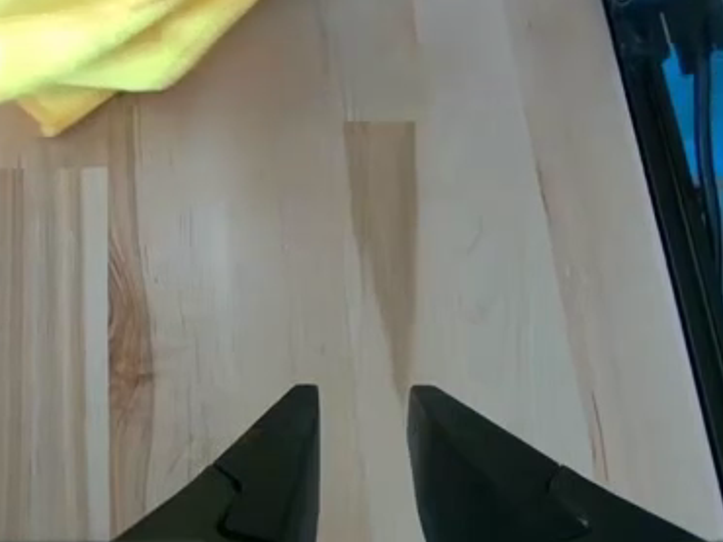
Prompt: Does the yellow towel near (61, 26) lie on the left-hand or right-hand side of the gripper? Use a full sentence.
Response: In the photo, the yellow towel is found to the left of the gripper.

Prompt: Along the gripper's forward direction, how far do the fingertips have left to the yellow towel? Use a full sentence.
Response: For the fingertips to be even with the yellow towel, the arm must advance 15.1 cm.

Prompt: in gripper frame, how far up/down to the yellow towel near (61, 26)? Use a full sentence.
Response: For the arm to point straight at the yellow towel near (61, 26), its up/down shift in the gripper frame is 7.3 cm up.

